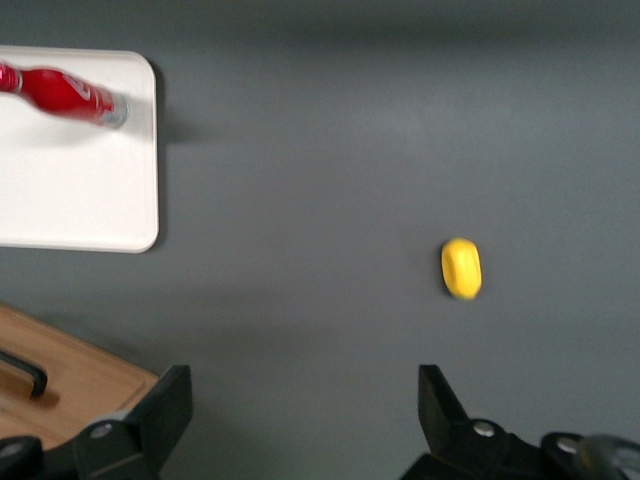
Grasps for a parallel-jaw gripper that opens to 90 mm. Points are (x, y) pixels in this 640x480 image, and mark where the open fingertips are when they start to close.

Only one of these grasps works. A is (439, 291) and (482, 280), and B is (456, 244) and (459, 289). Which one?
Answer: A

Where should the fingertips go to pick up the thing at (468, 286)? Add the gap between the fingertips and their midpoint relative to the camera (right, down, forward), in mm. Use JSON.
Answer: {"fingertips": [[435, 270], [481, 263]], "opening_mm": 65, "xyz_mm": [187, 37, 540]}

